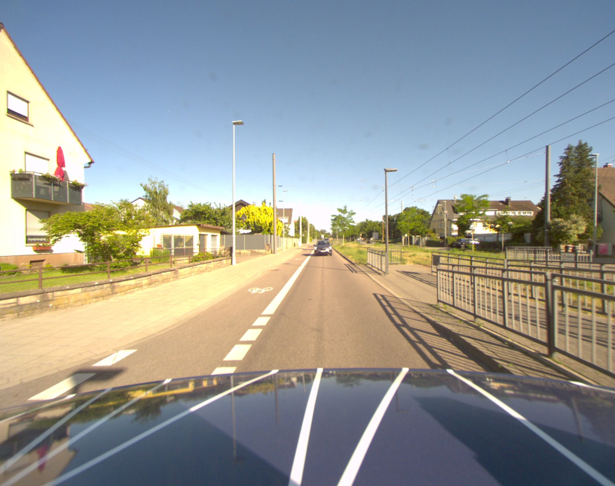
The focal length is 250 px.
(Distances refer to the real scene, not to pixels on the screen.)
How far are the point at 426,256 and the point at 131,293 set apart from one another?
2158 centimetres

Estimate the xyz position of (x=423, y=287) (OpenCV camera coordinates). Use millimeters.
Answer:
(3986, 1527, 8450)

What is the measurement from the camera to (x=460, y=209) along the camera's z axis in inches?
889

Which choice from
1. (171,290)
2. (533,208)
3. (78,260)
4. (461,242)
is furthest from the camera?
(533,208)

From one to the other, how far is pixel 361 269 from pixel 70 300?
441 inches

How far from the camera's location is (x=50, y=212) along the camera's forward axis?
1412 cm

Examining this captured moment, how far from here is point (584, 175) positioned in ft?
79.3

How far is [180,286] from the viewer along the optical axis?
9411mm

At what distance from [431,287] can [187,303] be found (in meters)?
7.74

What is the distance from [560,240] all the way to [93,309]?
3456 centimetres

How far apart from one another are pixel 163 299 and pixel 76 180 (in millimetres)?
13618

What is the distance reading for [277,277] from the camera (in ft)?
39.8

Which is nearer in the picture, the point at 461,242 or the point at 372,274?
the point at 372,274

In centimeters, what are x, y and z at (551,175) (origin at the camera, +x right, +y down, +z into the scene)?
(2457, -674, 2411)

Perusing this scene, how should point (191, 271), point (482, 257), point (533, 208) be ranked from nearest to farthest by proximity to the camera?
point (191, 271) → point (482, 257) → point (533, 208)

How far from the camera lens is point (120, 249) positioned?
1188 centimetres

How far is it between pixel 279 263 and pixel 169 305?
11.8 metres

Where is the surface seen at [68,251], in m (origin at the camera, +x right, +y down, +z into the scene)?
(-13.55, 0.48, 15.16)

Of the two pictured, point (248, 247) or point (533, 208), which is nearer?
point (248, 247)

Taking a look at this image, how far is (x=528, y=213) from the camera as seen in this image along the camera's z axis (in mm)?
48952

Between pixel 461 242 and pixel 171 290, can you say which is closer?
pixel 171 290

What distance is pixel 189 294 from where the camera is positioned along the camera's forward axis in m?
8.18

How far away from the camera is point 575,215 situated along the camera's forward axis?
76.6ft
